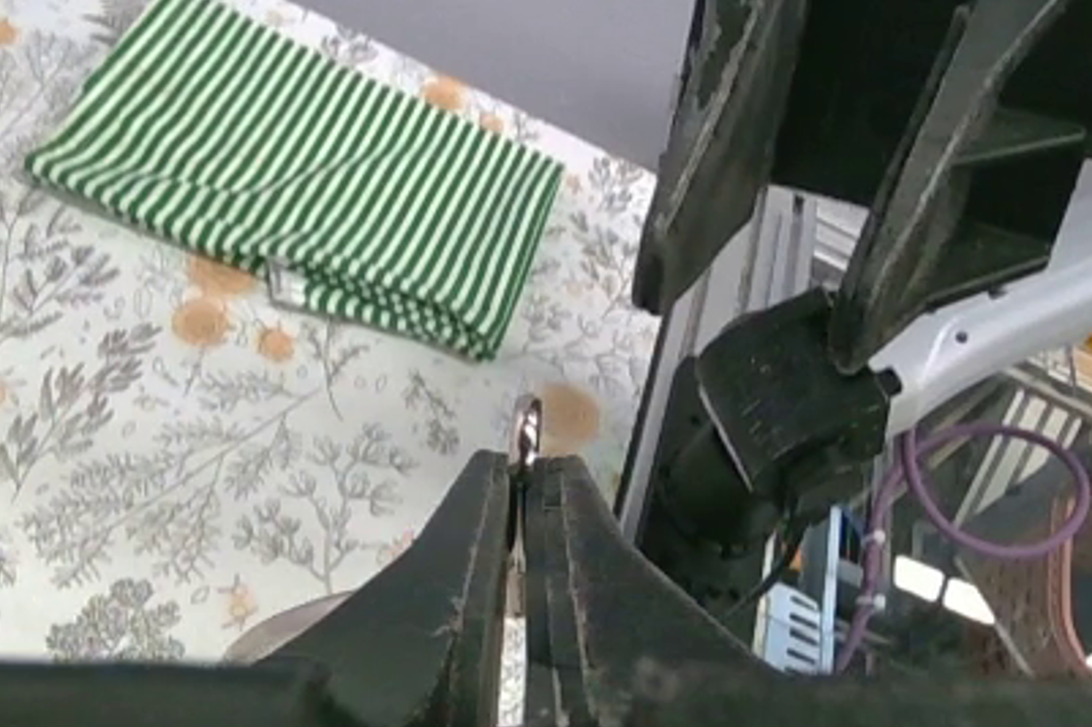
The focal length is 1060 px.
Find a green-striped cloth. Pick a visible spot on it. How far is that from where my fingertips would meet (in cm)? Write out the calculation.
Where the fingertips would meet: pixel (513, 478), depth ≈ 14.9 cm
Green-striped cloth: pixel (221, 134), depth ≈ 60.8 cm
Forward = object depth - fingertip depth = 60.8 - 14.9 = 45.9 cm
Right of the fingertips ≈ -18.0 cm
Down from the fingertips ≈ -14.0 cm
Distance = √(forward² + right² + down²) = √(45.9² + (-18.0)² + (-14.0)²) = 51.3 cm
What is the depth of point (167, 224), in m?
0.556
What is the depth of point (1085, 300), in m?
0.458
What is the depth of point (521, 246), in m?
0.638
